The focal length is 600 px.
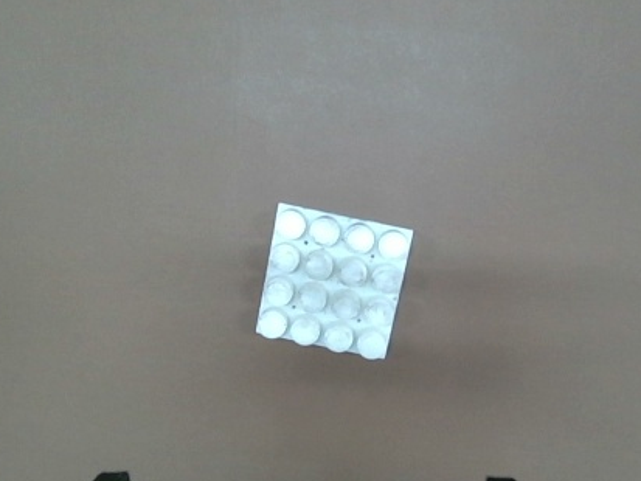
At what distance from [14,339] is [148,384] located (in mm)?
141

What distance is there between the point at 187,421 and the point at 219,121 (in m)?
0.300

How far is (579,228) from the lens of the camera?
21.50 inches

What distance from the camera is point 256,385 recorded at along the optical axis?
1.963ft

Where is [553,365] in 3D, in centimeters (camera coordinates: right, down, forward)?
(22.7, 12.2, 56.7)

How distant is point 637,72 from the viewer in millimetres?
522

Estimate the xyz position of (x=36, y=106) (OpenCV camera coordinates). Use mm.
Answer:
(-263, -124, 576)

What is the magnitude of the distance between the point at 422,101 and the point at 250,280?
23.2cm

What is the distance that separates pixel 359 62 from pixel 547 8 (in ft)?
0.558

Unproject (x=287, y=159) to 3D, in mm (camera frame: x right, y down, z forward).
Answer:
(-29, -75, 563)

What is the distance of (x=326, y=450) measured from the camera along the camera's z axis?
601mm

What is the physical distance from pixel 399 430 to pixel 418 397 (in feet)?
0.129

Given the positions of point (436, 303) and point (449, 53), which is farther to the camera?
point (436, 303)

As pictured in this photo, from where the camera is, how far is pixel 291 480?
60.9cm

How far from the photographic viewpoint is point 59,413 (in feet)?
2.035

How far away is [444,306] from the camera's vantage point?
1.869ft

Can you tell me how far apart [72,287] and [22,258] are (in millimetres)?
56

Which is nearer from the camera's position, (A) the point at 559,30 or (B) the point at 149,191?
(A) the point at 559,30

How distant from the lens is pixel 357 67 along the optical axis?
545 mm

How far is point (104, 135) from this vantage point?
574mm
